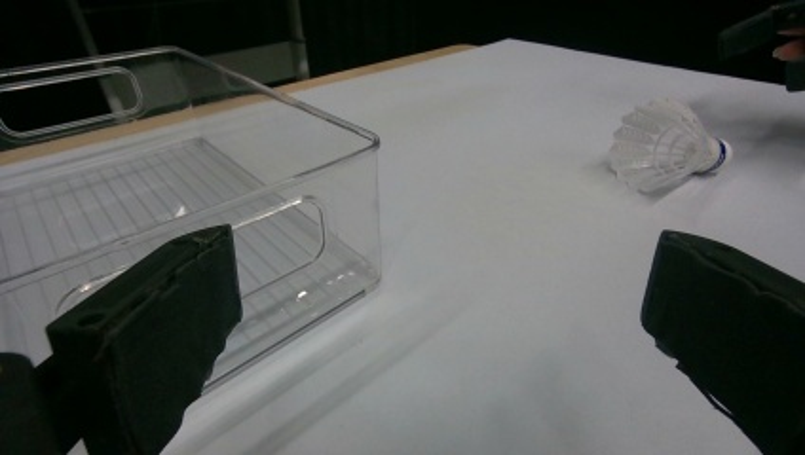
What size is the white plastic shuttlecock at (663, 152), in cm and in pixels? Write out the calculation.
Actual span: about 6.2 cm
Opposite edges: (625, 116), (689, 176)
Span in the image = sqrt((689 - 625)^2 + (176 - 116)^2) = 88 px
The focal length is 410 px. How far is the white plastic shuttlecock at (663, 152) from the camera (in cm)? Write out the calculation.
Distance = focal length * actual span / span in the image = 410 * 6.2 / 88 = 28.9 cm
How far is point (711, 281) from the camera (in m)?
0.069
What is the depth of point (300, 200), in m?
0.151
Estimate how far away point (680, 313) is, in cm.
7.6
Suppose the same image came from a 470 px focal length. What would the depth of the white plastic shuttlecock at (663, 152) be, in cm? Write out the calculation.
Distance = focal length * actual span / span in the image = 470 * 6.2 / 88 = 33.1 cm
